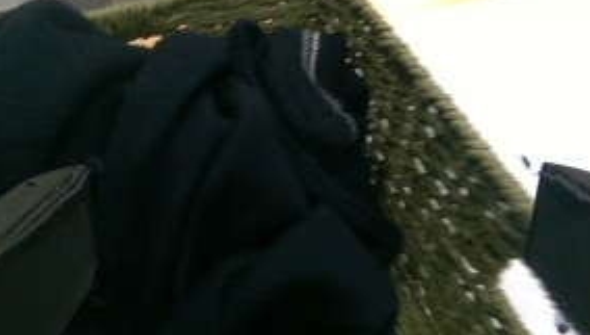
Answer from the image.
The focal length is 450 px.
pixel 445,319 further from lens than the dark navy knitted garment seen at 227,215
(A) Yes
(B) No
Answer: (A)
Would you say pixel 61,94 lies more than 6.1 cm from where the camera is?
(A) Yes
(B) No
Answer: (A)
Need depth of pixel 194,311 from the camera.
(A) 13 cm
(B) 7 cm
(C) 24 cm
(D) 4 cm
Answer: (A)
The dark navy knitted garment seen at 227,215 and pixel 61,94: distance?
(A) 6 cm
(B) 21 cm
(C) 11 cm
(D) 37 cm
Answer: (A)
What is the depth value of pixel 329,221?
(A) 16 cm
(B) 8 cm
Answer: (A)
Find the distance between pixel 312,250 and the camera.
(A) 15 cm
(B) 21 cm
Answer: (A)
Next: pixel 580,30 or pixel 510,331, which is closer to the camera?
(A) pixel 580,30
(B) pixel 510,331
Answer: (B)
